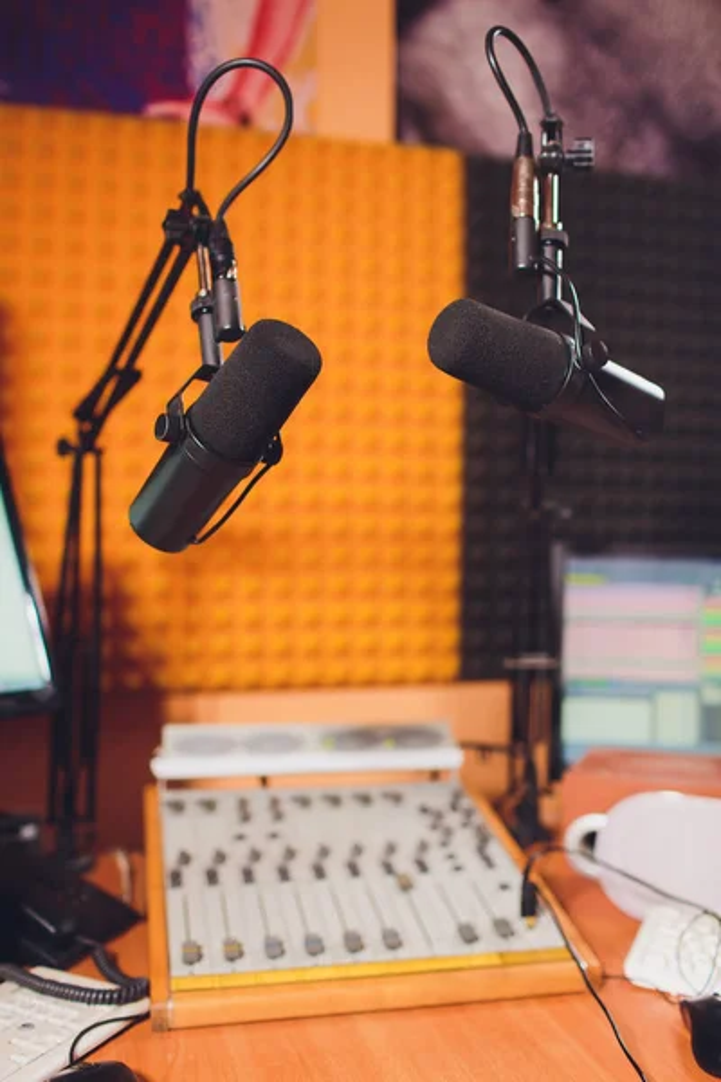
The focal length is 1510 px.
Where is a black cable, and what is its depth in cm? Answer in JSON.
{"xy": [197, 118], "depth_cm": 110.5}
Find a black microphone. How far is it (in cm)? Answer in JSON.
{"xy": [226, 433], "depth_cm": 107.3}
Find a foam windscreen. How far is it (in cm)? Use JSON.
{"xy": [500, 354], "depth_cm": 108.9}
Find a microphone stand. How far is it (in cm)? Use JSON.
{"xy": [85, 448], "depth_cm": 137.1}
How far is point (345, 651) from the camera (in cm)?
171.7
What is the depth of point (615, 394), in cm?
120.5
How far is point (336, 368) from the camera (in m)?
1.704
